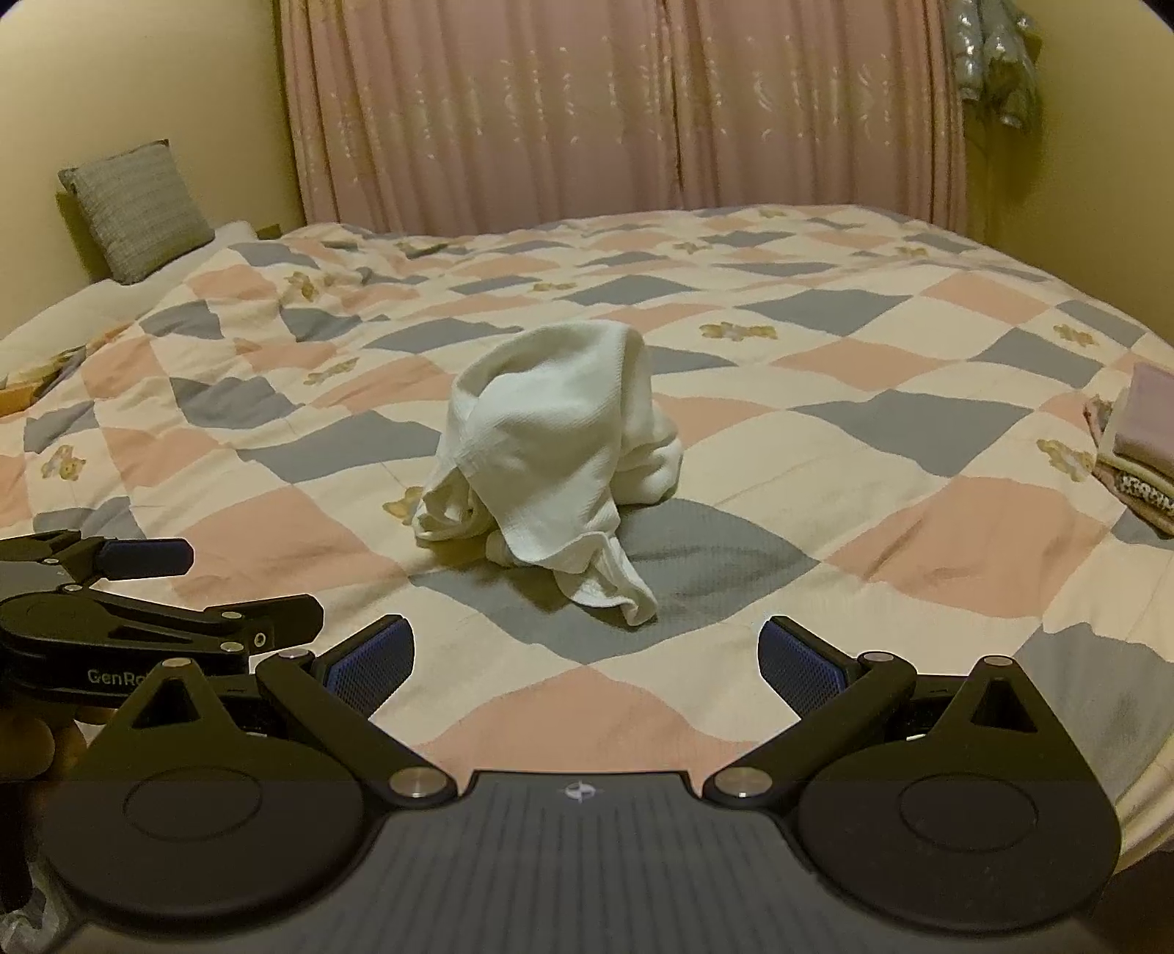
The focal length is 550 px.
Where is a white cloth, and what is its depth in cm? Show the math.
Position in the image: (556, 432)
Endpoints: (534, 565), (607, 321)
Size in pixels = √((607 − 534)² + (565 − 321)²) = 255 px
Physical size ≈ 13.3 cm
Distance from the camera = focal length × physical size ÷ size in pixels = 550 × 13.3 ÷ 255 = 28.7 cm
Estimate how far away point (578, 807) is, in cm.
5.4
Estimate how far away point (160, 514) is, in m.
0.36
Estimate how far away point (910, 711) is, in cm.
7.7
